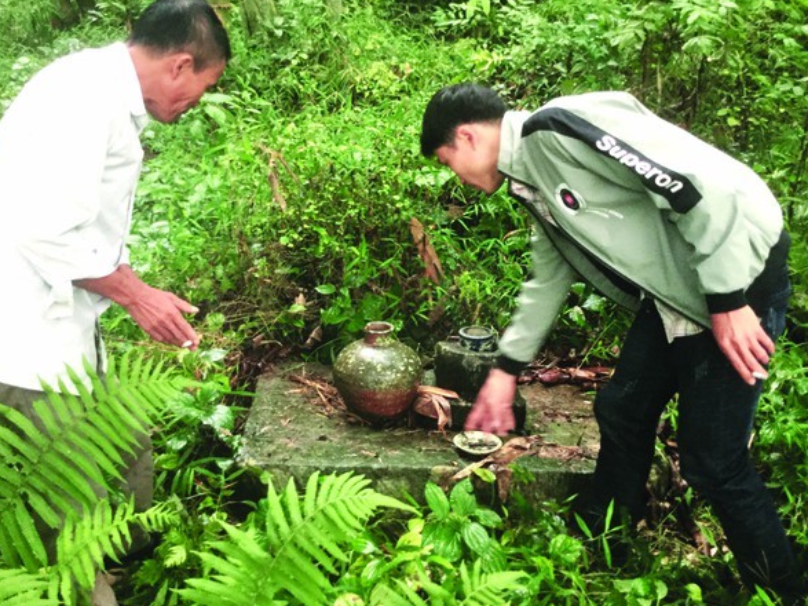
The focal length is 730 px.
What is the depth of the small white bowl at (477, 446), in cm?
316.8
